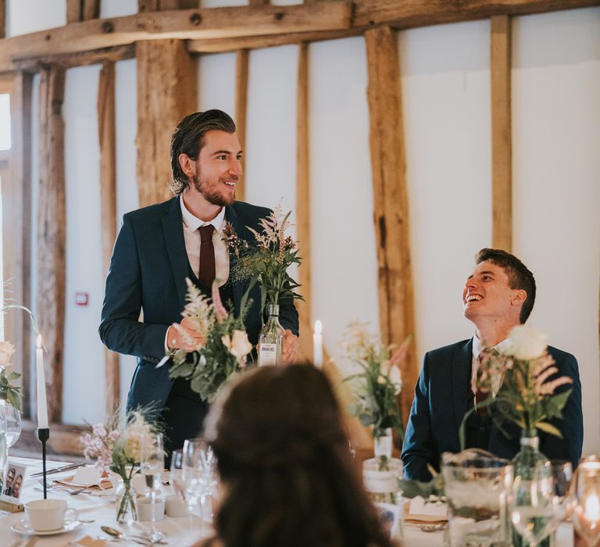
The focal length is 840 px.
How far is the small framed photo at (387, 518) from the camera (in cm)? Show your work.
Opposite edges: (385, 503), (399, 538)
Actual size ≈ 7.7 cm
Size in pixels = √((399 - 385)² + (538 - 503)²) = 38 px
Distance = focal length · actual size / size in pixels = 840 · 7.7 / 38 = 170.2 cm
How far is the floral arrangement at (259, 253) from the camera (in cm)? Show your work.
Opposite edges: (272, 210), (294, 301)
Actual size ≈ 26.1 cm
Size in pixels = √((294 - 272)² + (301 - 210)²) = 94 px
Distance = focal length · actual size / size in pixels = 840 · 26.1 / 94 = 233.2 cm
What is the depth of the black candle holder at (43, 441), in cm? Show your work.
Opposite edges: (43, 427), (43, 498)
Actual size ≈ 17.9 cm
Size in pixels = 498 - 427 = 71 px
Distance = focal length · actual size / size in pixels = 840 · 17.9 / 71 = 211.8 cm
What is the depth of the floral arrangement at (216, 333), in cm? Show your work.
Opposite edges: (219, 291), (190, 387)
Actual size ≈ 23.0 cm
Size in pixels = √((219 - 190)² + (387 - 291)²) = 100 px
Distance = focal length · actual size / size in pixels = 840 · 23.0 / 100 = 193.2 cm
